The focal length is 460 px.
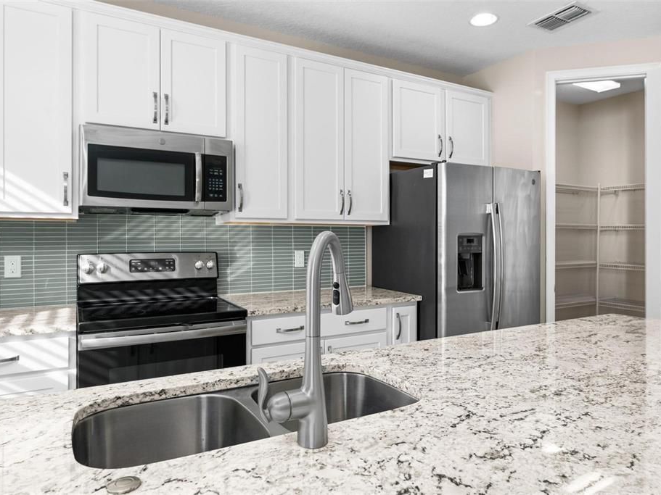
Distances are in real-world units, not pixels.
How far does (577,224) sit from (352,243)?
272 centimetres

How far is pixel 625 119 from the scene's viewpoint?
4573 millimetres

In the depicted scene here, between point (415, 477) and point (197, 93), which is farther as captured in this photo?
point (197, 93)

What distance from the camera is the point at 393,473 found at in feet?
2.26

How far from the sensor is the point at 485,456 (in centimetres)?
75

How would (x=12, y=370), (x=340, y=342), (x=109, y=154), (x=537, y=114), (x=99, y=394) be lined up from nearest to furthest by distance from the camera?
(x=99, y=394) < (x=12, y=370) < (x=109, y=154) < (x=340, y=342) < (x=537, y=114)

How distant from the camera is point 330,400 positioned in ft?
4.10

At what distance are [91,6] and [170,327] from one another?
1.60 m

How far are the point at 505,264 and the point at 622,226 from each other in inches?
89.4

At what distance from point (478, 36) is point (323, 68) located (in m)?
1.14

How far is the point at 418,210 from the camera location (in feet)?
9.68

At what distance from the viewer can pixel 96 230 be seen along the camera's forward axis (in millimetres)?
2568

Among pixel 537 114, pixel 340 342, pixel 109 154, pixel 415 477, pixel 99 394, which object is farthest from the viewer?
pixel 537 114

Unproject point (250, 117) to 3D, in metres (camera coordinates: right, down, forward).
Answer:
(-0.46, -0.75, 2.65)

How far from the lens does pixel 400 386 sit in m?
1.13

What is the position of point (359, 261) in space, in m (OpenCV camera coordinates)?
(0.22, 0.10, 3.43)

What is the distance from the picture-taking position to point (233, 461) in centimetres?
73

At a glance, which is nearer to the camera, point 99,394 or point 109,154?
point 99,394

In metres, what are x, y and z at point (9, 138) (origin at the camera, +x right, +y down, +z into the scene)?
(-1.45, -0.49, 2.09)

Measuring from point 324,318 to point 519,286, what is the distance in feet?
4.62

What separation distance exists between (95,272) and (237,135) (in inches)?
42.3

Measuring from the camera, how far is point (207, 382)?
1.12 metres

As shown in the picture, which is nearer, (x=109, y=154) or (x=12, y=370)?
(x=12, y=370)
